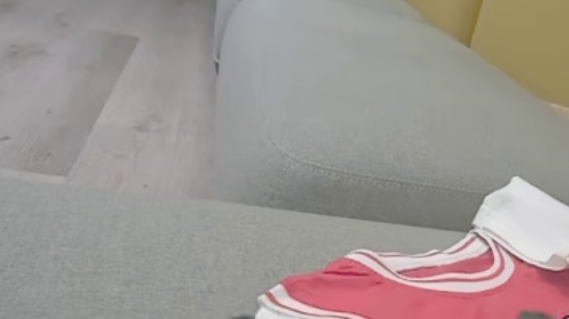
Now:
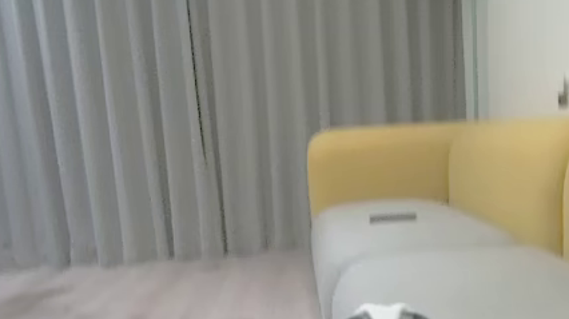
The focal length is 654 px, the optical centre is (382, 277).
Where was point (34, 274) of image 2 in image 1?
out of view
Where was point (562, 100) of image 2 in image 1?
out of view
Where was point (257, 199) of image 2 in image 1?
out of view
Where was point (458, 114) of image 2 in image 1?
out of view
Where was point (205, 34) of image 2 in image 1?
out of view
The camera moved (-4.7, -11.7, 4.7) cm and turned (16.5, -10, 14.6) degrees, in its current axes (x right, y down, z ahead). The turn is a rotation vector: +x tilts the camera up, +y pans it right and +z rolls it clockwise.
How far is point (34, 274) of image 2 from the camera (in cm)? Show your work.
Match in image 1: out of view, so can't triangulate
Depth by eye ≈ 355.1 cm
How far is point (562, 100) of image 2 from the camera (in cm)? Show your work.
Match in image 1: out of view, so can't triangulate
Depth by eye ≈ 239.8 cm
